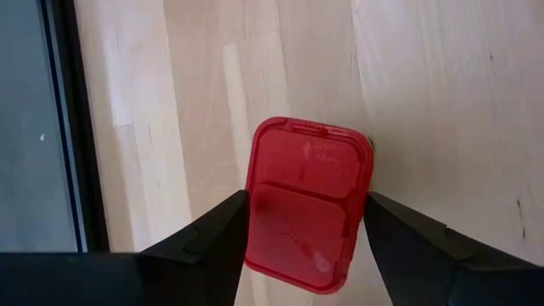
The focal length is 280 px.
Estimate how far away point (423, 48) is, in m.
0.16
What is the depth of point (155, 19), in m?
0.23
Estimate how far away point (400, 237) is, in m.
0.08
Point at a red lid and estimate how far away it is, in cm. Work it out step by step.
Location: (312, 161)
Opposite edges: (287, 281), (319, 123)
Span in pixels = √((319 − 287)² + (281 − 123)²) = 161 px
Physical span ≈ 6.5 cm
Depth = focal length × physical span / span in pixels = 280 × 6.5 / 161 = 11.3 cm
